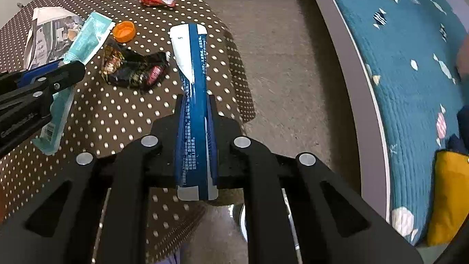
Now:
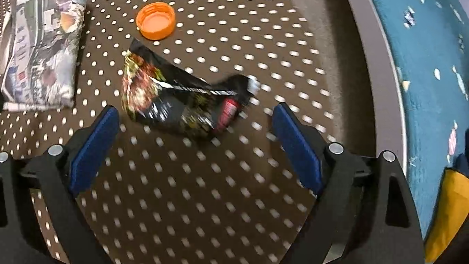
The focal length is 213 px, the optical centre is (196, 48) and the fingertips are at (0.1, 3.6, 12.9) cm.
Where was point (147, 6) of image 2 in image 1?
[119, 23]
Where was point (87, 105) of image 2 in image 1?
[83, 80]
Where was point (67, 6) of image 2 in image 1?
[72, 25]
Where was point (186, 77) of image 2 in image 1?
[135, 55]
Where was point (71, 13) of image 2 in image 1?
[75, 29]
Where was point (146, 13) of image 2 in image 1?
[119, 28]
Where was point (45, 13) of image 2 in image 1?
[58, 30]
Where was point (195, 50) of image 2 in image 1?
[145, 46]
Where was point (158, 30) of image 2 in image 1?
[124, 36]
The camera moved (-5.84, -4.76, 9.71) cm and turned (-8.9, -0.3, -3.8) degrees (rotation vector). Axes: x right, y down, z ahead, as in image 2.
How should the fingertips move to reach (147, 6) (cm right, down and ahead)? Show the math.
Match in image 1: (119, 23)
Lens distortion: too large to triangulate
Depth by eye ≈ 16.7 cm
Right of the camera ≈ -4.0 cm
Down from the camera ≈ -3.4 cm
Offset = (right, down, depth) - fingertips = (-4.0, -3.4, 16.7) - (0.1, 3.6, 12.9) = (-4.1, -7.0, 3.8) cm
Would the fingertips close on that exact spot? no
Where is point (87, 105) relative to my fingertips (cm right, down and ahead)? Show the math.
Match in image 1: (83, 80)
Lens distortion: noticeable, but triangulation still works here
Corrected for the turn = (83, 80) rotated by (8.9, 0.3, 3.8) degrees = (85, 39)
Disparity in y = 39 - 105 = -66 px
Pixels from centre = 39 - 48 = -9 px
Depth = (focal length * move down - pixels from centre * move ahead) / disparity = (213 * (-4.76) - (-9) * 9.71) / (-66) = (-1013.88 - (-87.39)) / (-66) = -926.49 / (-66) = 14.0 cm
Right of the camera ≈ -8.2 cm
Down from the camera ≈ 4.3 cm
Offset = (right, down, depth) - fingertips = (-8.2, 4.3, 14.0) - (0.1, 3.6, 12.9) = (-8.3, 0.7, 1.1) cm
Would the fingertips close on that exact spot? no
